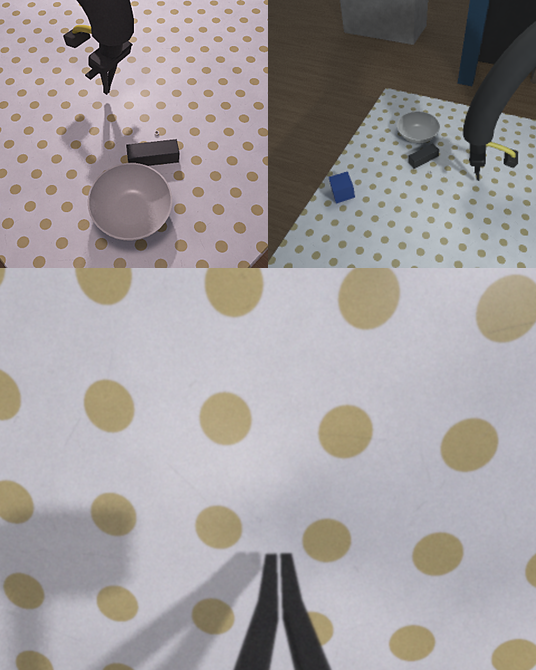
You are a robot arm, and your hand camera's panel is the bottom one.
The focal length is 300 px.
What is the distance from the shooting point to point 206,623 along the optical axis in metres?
0.152

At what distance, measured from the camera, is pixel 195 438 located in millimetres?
127

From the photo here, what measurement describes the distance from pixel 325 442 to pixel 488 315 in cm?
7.2

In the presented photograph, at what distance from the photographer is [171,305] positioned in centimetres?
11.4

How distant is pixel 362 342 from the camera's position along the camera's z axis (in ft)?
0.374

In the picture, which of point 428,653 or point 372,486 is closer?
point 372,486

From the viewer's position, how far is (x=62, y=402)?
0.127m

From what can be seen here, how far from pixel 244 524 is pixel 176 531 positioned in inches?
1.26

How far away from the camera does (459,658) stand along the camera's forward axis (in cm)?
14.8

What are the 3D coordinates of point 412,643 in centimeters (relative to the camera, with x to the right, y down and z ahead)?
(7.1, 8.5, 14.8)

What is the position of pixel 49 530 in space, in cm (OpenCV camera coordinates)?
(-10.5, 2.9, 14.3)

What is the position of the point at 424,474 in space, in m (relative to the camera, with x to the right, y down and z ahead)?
(0.065, 0.002, 0.125)

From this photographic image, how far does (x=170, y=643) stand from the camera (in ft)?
0.514

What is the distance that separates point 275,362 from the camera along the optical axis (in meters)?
0.117

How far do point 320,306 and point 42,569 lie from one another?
0.577 feet

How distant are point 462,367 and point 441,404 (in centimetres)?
1.4

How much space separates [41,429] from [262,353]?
3.98 inches

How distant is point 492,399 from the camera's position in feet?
0.382

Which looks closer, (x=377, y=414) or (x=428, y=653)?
(x=377, y=414)

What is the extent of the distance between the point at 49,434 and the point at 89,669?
13.0 cm
